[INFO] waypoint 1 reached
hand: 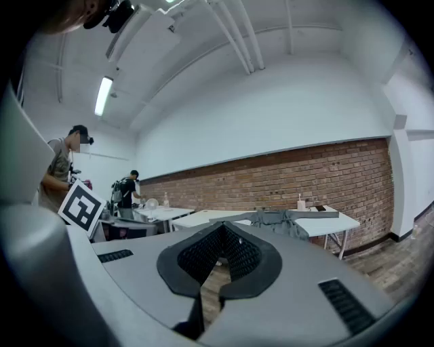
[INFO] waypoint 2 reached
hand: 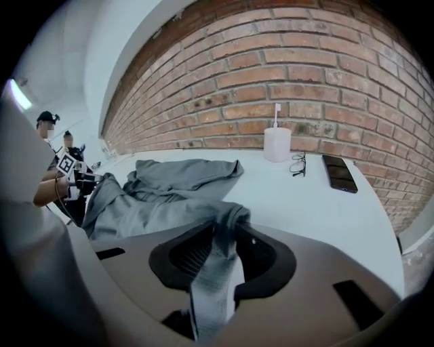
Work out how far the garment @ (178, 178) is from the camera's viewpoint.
26 cm
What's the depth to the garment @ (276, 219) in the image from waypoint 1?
79 cm
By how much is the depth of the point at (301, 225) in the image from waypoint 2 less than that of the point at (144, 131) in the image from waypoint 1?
255 cm
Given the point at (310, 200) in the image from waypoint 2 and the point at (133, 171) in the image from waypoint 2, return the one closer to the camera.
the point at (310, 200) in the image from waypoint 2
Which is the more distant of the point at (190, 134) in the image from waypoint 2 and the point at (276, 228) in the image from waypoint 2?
the point at (190, 134) in the image from waypoint 2
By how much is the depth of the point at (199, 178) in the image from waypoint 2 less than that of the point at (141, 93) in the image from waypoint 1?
133 cm
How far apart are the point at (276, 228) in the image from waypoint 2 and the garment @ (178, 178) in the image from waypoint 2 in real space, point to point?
25 cm
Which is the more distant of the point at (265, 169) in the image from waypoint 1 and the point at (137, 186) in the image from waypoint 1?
the point at (137, 186) in the image from waypoint 1
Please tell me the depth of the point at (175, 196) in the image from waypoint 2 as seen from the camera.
21 cm
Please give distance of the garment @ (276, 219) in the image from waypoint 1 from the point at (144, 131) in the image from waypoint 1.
392 cm
